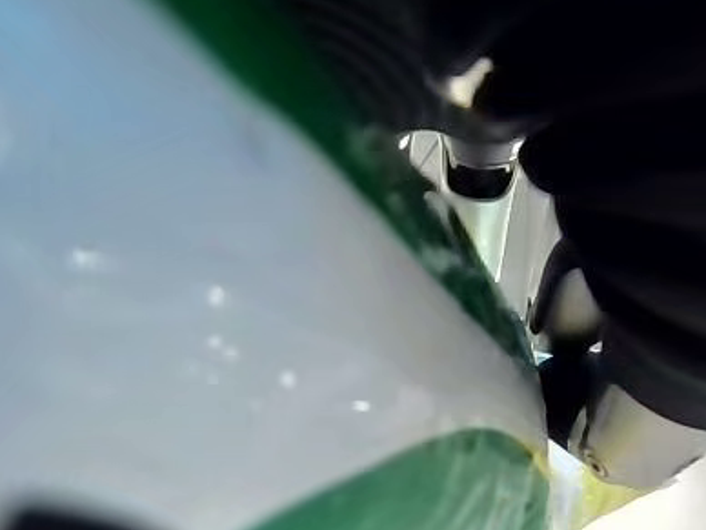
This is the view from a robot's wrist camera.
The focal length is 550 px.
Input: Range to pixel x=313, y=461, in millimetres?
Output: 65
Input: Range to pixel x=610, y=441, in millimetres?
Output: 107
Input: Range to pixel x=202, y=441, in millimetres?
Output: 53
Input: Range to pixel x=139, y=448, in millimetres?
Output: 48
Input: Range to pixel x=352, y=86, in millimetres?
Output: 72
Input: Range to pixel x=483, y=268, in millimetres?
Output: 98
